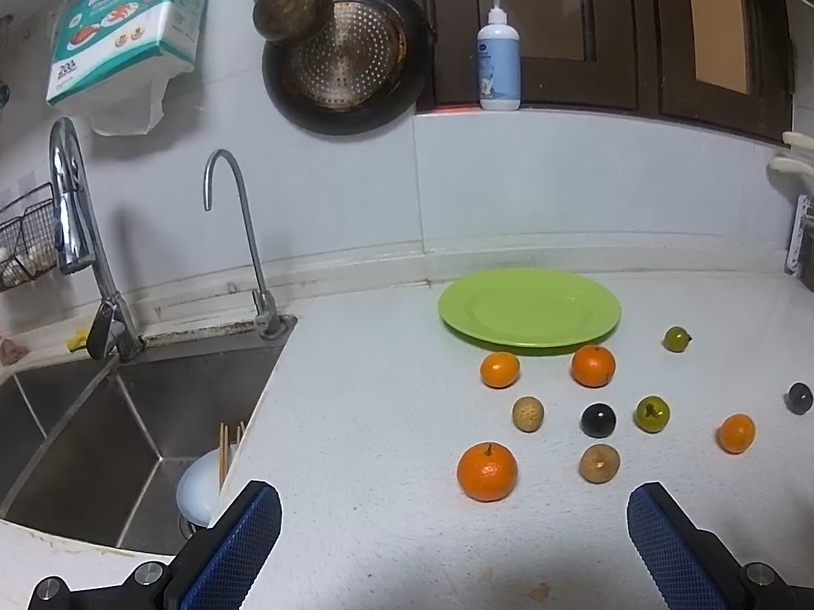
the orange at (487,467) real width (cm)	4.0
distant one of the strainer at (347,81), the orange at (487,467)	strainer
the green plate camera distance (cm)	51.7
